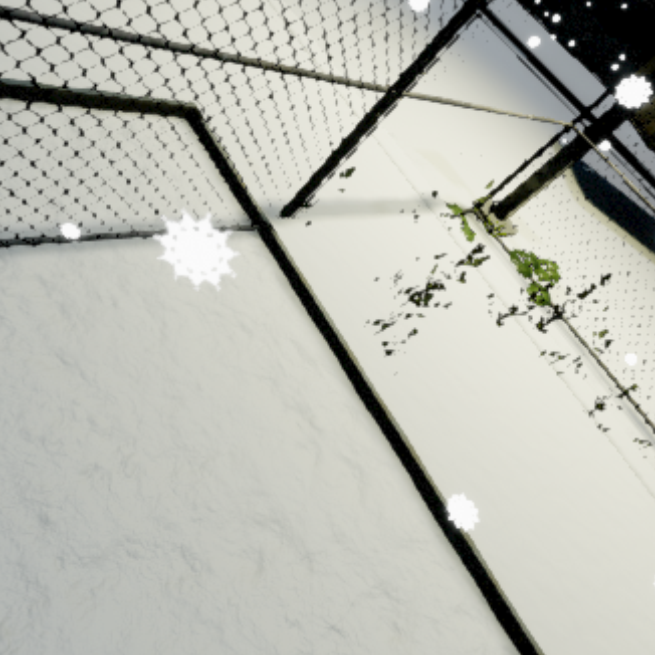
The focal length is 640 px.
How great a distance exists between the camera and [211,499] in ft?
10.7

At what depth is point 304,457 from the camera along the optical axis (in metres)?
3.82

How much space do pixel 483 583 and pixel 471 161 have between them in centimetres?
655

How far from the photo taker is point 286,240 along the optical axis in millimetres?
4673

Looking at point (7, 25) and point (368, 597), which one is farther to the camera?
point (7, 25)

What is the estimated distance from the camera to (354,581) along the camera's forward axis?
3.57m

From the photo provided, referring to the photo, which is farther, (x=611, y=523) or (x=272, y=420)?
(x=611, y=523)

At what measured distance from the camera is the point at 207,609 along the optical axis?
2.96 m

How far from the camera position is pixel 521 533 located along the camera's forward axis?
4.48 metres

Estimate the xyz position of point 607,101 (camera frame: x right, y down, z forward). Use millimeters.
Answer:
(8136, -6788, 19479)

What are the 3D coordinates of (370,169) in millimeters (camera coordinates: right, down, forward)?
(404, -1591, 6330)

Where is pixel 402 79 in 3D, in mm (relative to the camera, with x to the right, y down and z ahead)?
(464, -1582, 3981)

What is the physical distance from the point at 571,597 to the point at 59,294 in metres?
3.59

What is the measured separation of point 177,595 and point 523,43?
17.6m

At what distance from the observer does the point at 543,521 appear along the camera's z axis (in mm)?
4717

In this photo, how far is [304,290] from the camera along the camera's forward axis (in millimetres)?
4586

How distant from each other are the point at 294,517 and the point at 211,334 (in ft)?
3.68

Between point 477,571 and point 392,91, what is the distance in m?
2.95

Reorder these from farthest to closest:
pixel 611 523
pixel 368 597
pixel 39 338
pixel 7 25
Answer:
pixel 611 523 → pixel 7 25 → pixel 368 597 → pixel 39 338

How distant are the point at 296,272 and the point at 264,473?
1567 mm

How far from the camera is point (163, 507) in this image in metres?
3.07

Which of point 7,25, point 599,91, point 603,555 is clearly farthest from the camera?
point 599,91

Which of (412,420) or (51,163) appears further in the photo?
(412,420)
